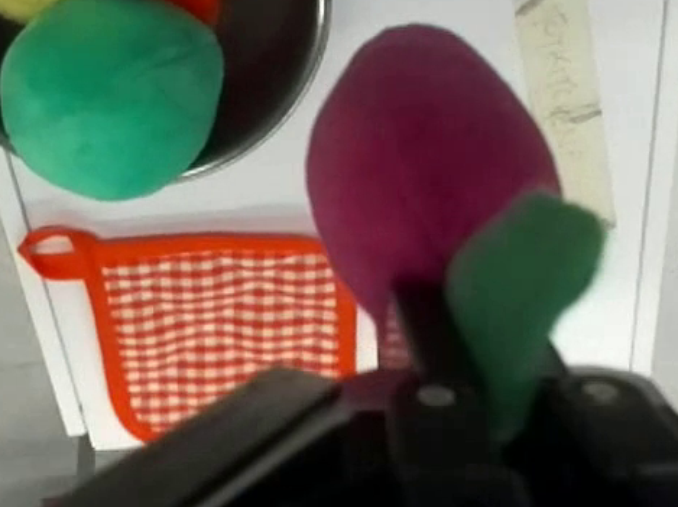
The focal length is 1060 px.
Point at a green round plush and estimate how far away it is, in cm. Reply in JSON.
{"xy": [110, 75], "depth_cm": 28.9}
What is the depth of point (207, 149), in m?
0.331
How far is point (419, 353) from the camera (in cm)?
13.7
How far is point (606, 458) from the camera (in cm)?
11.3
